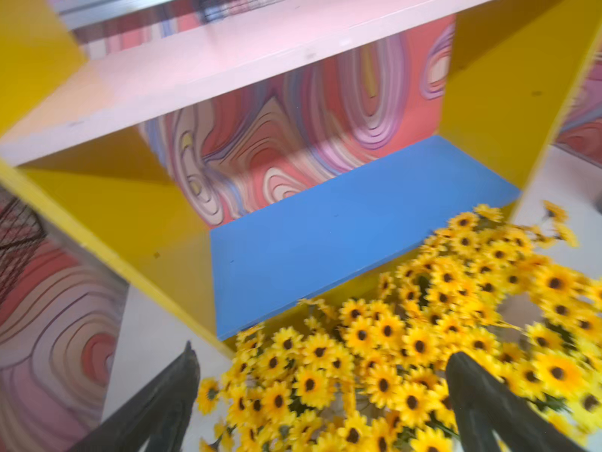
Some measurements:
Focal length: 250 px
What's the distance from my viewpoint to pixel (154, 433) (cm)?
7.8

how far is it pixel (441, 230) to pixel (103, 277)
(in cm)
74.9

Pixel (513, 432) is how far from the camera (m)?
0.061

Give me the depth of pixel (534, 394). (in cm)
22.4

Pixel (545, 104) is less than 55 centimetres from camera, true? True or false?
True.

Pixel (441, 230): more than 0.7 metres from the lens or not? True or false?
False.

